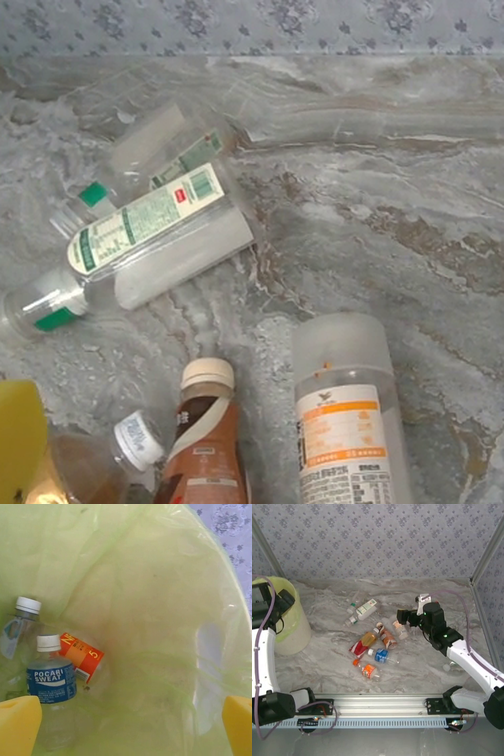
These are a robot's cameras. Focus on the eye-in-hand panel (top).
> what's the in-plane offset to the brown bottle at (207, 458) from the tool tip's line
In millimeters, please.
Left: 47 mm and down: 168 mm
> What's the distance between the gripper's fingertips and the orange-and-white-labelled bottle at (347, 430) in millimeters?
About 182 mm
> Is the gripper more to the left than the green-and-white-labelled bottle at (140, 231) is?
No
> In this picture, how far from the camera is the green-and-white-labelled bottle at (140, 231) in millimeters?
About 360 mm
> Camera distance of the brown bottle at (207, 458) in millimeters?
About 275 mm
